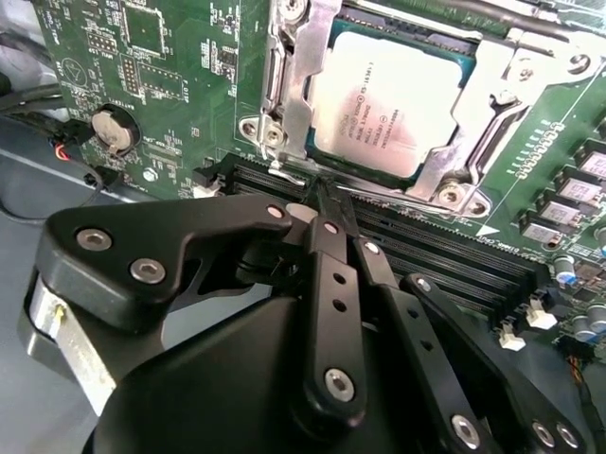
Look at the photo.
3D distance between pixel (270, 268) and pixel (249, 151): 6.6 centimetres
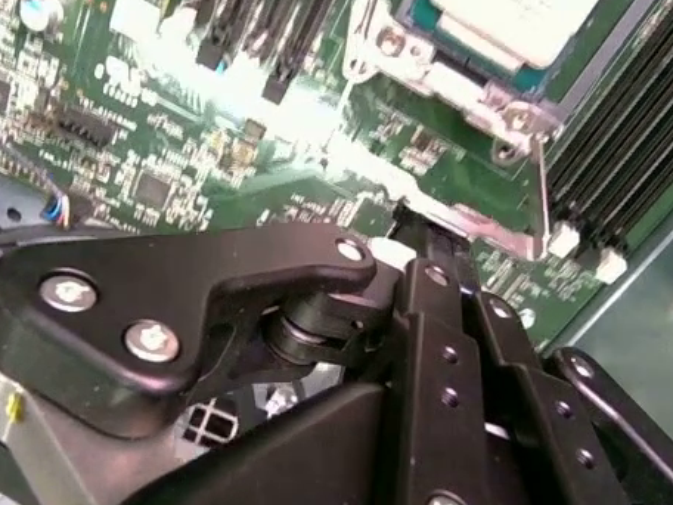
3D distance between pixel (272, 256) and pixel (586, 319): 15.9 centimetres
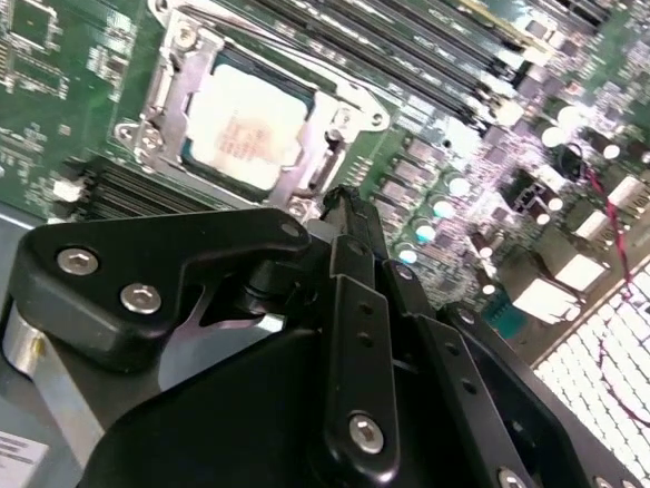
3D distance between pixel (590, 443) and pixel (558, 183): 13.6 centimetres
